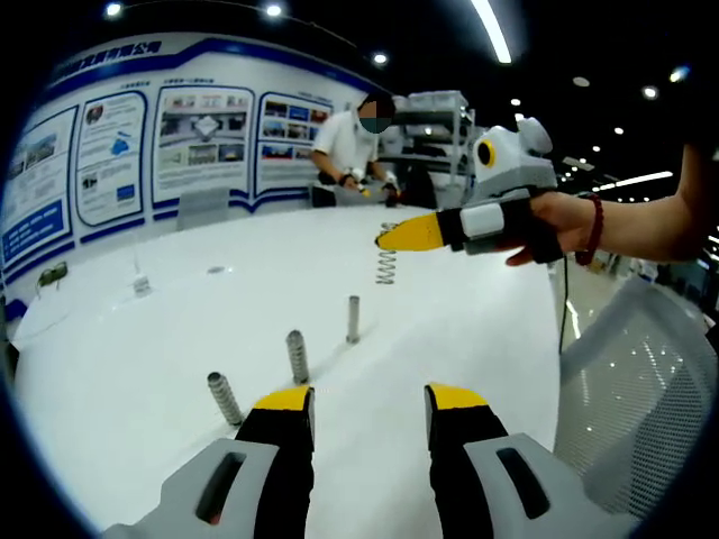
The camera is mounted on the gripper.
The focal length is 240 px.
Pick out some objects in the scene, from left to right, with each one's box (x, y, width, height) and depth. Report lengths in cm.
1. information poster: [153, 86, 100, 116]; 140.3 cm
2. gray mesh chair: [176, 188, 53, 42]; 138.8 cm
3. metal rod: [207, 372, 37, 54]; 12.9 cm
4. information poster: [255, 93, 76, 101]; 205.4 cm
5. metal rod: [286, 330, 23, 55]; 19.1 cm
6. metal rod: [346, 295, 14, 49]; 27.1 cm
7. metal storage shelf: [393, 110, 80, 20]; 208.0 cm

